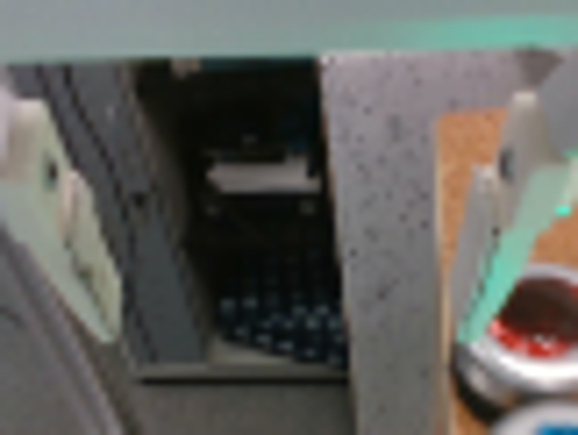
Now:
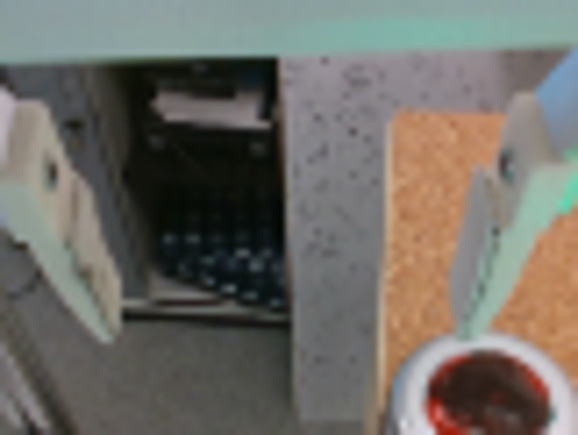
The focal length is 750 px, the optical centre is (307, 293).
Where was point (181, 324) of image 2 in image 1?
[244, 385]
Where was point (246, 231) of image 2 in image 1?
[301, 290]
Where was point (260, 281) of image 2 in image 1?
[317, 338]
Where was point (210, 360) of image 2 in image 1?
[274, 418]
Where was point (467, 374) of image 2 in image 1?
[521, 295]
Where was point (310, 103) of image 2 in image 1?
[356, 154]
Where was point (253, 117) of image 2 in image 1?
[301, 180]
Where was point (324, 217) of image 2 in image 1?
[377, 263]
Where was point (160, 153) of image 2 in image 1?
[216, 221]
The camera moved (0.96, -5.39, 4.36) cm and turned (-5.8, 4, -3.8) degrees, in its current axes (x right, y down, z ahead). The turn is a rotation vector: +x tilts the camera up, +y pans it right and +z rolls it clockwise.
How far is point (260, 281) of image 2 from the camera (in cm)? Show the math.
Match in image 1: (317, 338)
Lens distortion: small
With the camera's turn undone = (317, 338) rotated by (5.8, -4, 3.8) degrees = (264, 261)
Parallax in y = 261 − 281 = -20 px
Pixels from centre = 261 − 293 = -32 px
Depth = (focal length × move down − pixels from centre × move ahead) / parallax = (750 × (-5.39) − (-32) × 4.36) / (-20) = (-4042.5 − (-139.52)) / (-20) = -3902.98 / (-20) = 195.1 cm
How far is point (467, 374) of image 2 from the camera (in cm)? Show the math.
Match in image 1: (521, 295)
Lens distortion: small
With the camera's turn undone = (521, 295) rotated by (5.8, -4, 3.8) degrees = (468, 232)
Parallax in y = 232 − 374 = -142 px
Pixels from centre = 232 − 293 = -61 px
Depth = (focal length × move down − pixels from centre × move ahead) / parallax = (750 × (-5.39) − (-61) × 4.36) / (-142) = (-4042.5 − (-265.96)) / (-142) = -3776.54 / (-142) = 26.6 cm
